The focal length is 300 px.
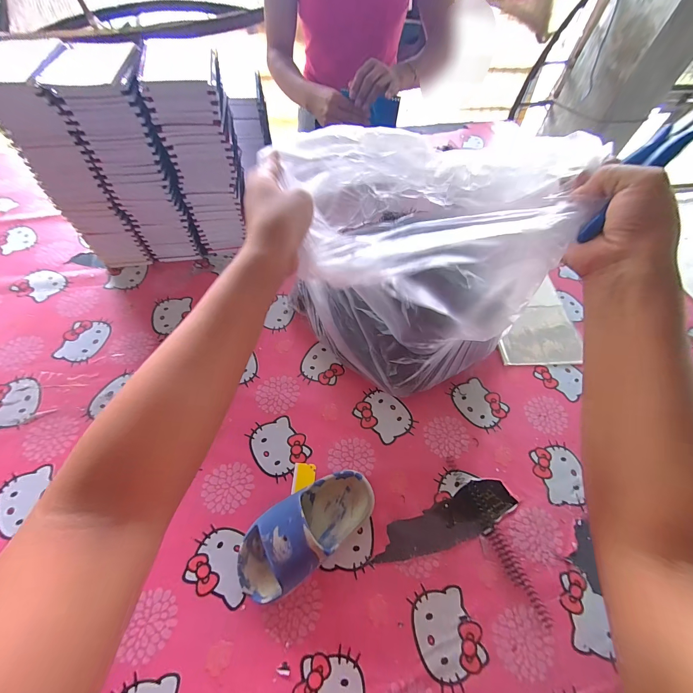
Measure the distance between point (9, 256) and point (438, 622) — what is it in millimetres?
956

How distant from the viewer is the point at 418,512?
39.8 centimetres

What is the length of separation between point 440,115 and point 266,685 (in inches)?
79.82

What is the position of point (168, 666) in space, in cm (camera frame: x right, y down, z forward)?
(-18.9, 33.9, 31.8)

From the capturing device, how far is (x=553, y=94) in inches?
64.15

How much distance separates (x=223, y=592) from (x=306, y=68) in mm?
1205

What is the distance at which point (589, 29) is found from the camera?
139.1cm

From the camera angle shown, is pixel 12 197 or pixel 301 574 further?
pixel 12 197

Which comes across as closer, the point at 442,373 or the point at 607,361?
the point at 607,361

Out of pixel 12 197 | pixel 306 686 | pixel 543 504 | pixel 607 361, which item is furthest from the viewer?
pixel 12 197

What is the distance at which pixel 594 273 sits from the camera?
238mm

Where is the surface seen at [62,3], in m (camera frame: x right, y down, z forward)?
(-0.928, -1.121, 0.980)

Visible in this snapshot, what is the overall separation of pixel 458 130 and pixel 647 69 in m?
1.098

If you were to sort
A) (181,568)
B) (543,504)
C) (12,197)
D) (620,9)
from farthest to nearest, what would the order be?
1. (620,9)
2. (12,197)
3. (543,504)
4. (181,568)

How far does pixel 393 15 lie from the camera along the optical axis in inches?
30.69

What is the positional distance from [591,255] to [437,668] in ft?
1.438

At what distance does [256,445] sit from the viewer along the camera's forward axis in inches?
17.12

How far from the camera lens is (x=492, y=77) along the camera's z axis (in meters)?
1.438

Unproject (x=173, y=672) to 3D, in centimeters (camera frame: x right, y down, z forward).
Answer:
(-18.2, 34.3, 31.6)

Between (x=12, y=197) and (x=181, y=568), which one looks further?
(x=12, y=197)

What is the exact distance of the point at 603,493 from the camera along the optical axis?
224 millimetres

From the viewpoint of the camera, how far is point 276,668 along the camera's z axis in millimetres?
320

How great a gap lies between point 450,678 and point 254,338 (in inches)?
16.27
